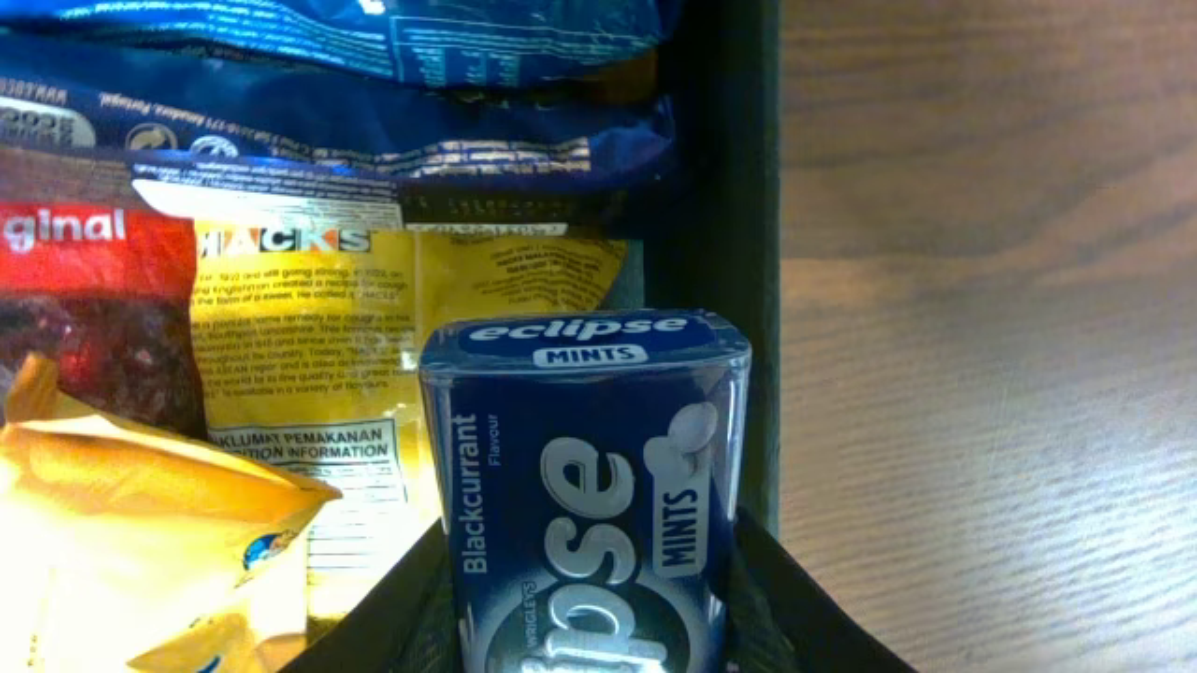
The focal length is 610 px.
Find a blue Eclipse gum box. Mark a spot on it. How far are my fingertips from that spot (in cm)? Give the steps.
Where the fingertips would meet: at (591, 556), depth ≈ 9.5 cm
Blue Eclipse gum box: at (584, 402), depth ≈ 6.8 cm
Ahead = object depth − fingertip depth = 6.8 − 9.5 = -2.7 cm
Right of the fingertips ≈ -0.1 cm
Down from the fingertips ≈ -2.7 cm
Straight-line distance = √(ahead² + right² + down²) = √((-2.7)² + (-0.1)² + (-2.7)²) = 3.8 cm
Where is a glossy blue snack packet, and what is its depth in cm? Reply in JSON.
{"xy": [431, 43], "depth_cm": 11.4}
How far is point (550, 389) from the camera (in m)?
0.07
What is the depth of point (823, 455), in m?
0.20
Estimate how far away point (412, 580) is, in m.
0.07
